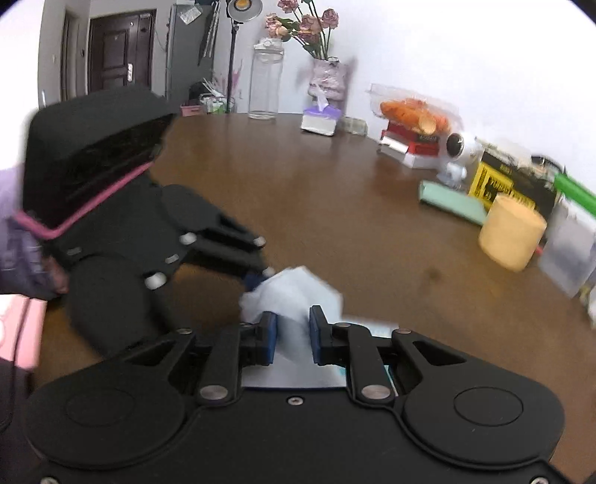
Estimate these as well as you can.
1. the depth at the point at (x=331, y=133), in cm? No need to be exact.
73
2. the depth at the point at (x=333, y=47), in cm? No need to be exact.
87
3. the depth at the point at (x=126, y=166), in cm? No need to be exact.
12
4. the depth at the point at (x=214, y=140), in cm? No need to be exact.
60
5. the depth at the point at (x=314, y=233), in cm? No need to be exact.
32
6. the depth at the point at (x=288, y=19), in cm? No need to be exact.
76
